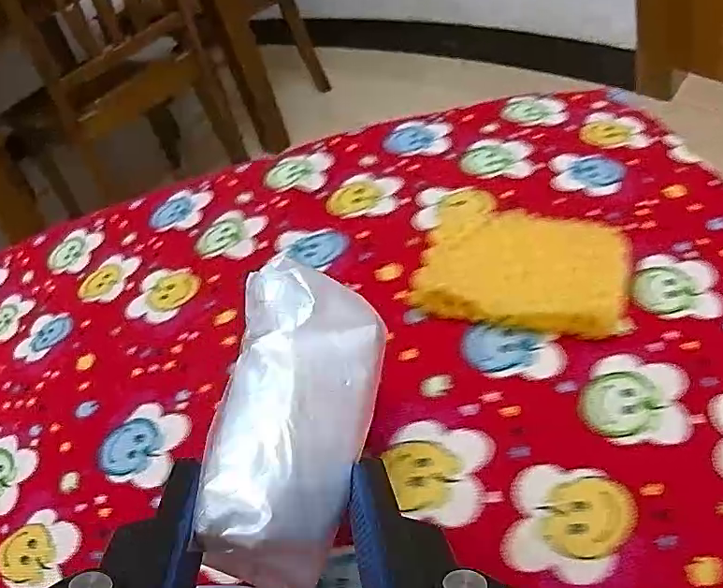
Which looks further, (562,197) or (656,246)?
(562,197)

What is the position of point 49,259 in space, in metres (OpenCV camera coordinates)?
(-0.192, -0.023, 0.320)

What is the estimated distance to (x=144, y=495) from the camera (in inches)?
7.25

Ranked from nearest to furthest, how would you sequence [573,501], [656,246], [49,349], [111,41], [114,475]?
1. [573,501]
2. [114,475]
3. [656,246]
4. [49,349]
5. [111,41]

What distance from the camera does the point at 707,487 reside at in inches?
5.70

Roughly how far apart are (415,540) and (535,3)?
1718mm

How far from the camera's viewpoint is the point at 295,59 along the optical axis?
6.779 feet

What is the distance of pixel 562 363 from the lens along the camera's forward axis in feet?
0.63

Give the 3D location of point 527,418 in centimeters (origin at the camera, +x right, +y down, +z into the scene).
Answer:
(5.4, 3.9, 17.8)

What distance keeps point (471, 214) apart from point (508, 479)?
0.12 metres

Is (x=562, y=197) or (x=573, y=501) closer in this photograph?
(x=573, y=501)

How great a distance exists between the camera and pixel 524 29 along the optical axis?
1555mm

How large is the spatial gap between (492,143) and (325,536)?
0.25 m

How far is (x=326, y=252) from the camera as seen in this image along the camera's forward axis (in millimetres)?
264

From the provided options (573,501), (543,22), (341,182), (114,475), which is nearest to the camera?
(573,501)

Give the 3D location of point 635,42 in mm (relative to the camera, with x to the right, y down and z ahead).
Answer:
(768, -686, 1352)

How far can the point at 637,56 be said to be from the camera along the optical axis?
4.423 feet

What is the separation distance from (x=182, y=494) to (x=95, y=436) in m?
0.14

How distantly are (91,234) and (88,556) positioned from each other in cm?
22.2

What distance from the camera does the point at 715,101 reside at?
1329mm

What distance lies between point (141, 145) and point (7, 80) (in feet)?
2.04

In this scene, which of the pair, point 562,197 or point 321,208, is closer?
point 562,197

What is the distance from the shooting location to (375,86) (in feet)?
5.67
